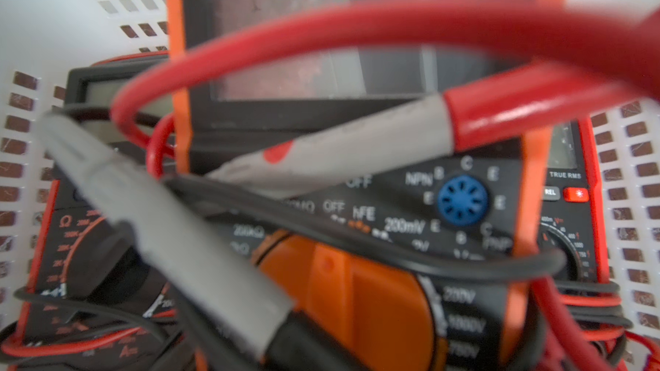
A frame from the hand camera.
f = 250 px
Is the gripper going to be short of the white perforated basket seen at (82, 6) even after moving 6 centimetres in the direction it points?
Yes.
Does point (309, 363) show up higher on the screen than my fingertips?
No.
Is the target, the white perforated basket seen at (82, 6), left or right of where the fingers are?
Left.
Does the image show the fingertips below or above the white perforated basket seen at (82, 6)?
Below.
